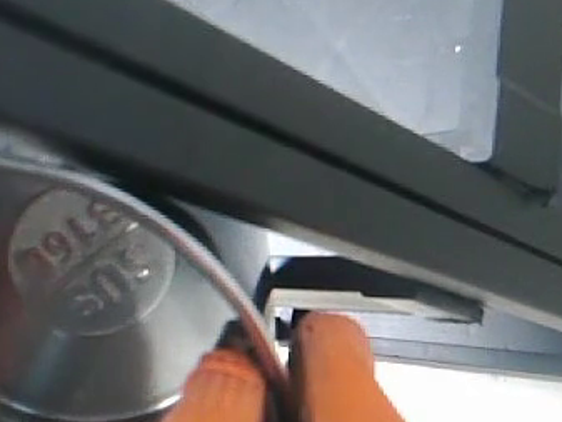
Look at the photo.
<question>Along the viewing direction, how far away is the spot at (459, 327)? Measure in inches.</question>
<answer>13.2 inches.</answer>
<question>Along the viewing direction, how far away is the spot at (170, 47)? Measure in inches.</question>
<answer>4.2 inches.</answer>
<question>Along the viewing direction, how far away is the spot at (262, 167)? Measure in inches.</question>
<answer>4.6 inches.</answer>
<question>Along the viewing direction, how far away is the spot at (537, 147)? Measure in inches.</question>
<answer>6.1 inches.</answer>
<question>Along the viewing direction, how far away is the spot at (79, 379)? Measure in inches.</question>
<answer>6.4 inches.</answer>
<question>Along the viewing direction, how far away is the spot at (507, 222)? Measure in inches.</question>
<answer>5.8 inches.</answer>
